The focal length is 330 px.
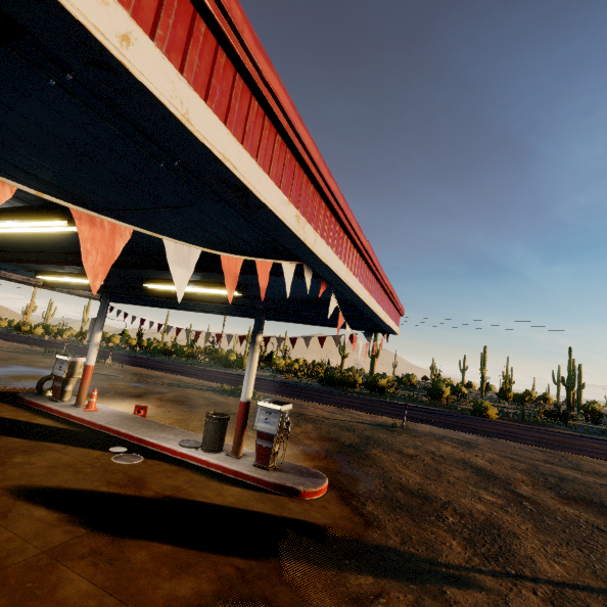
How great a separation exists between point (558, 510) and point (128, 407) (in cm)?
1369

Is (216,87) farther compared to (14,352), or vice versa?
(14,352)

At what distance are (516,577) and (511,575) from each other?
68mm

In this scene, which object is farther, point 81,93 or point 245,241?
point 245,241

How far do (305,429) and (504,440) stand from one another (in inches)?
383

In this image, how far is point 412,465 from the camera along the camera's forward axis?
10004 mm

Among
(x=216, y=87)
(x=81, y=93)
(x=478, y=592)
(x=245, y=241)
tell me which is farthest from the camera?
(x=478, y=592)

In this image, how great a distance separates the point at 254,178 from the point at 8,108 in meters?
1.71

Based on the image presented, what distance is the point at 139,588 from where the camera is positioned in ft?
12.8

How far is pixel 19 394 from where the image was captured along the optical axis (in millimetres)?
11162

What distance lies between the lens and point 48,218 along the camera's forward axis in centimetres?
409

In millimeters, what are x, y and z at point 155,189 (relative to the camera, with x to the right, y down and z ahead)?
(-1393, -1073, 3080)

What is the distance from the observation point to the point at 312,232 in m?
3.15

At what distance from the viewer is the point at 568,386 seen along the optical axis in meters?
39.6

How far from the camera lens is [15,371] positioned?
16.5m

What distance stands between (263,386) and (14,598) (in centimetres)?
1958

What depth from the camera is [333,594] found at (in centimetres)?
428

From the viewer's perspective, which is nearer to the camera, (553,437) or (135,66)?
(135,66)

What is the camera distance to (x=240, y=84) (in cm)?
201

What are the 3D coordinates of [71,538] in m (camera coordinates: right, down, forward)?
(-3.27, 3.29, 4.58)

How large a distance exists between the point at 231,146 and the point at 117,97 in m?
0.62

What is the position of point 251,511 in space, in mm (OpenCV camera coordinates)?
(-967, 3876, 6086)

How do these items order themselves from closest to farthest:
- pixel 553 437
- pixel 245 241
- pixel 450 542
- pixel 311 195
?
pixel 311 195, pixel 245 241, pixel 450 542, pixel 553 437
